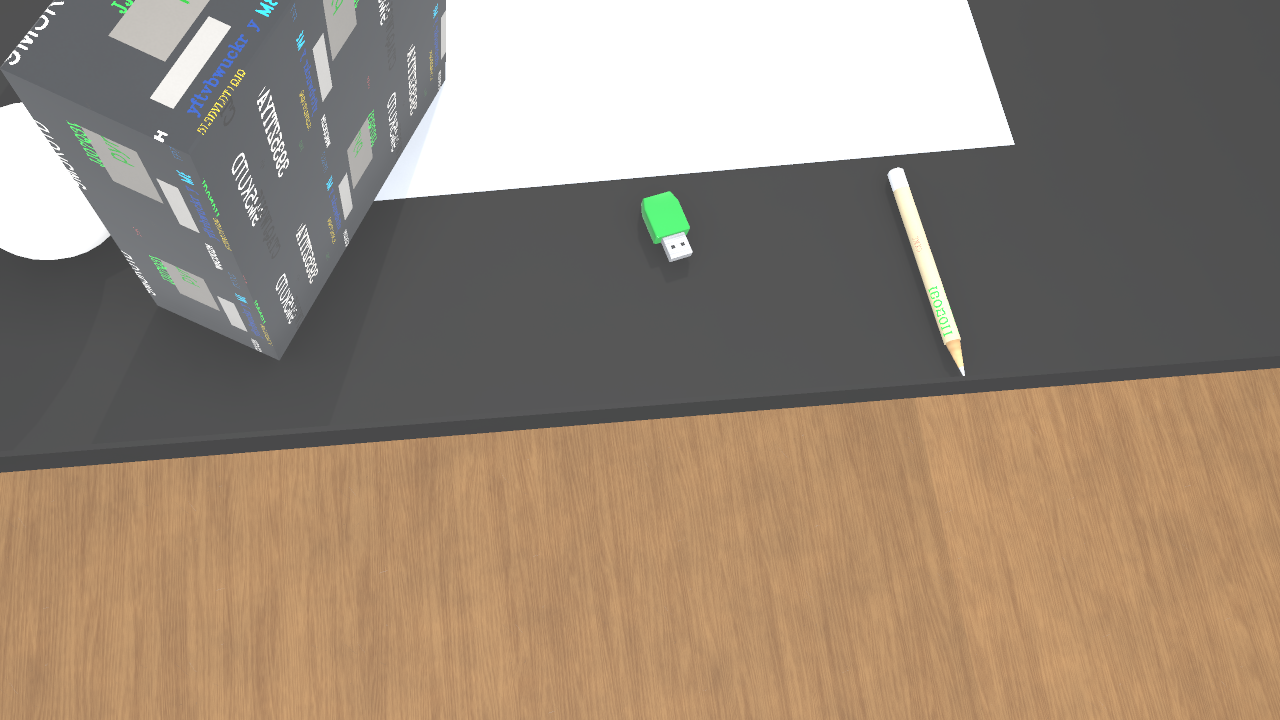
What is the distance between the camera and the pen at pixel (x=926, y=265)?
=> 0.549 meters.
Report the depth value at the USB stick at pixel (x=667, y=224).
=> 0.530 meters.
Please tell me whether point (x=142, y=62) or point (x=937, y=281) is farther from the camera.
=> Point (x=937, y=281).
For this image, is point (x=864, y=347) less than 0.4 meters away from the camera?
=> Nope.
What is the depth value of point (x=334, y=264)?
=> 0.498 meters.
